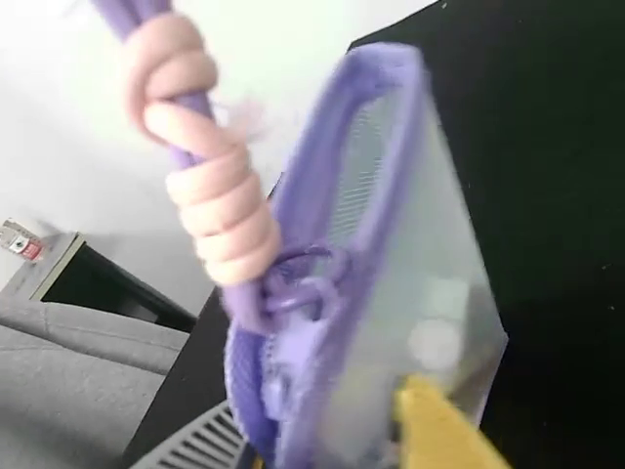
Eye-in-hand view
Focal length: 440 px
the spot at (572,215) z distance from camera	25.9cm.
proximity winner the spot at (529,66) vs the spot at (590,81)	The spot at (590,81).
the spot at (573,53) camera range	32.0cm.
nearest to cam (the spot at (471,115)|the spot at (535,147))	The spot at (535,147).
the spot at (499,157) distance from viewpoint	31.7cm.
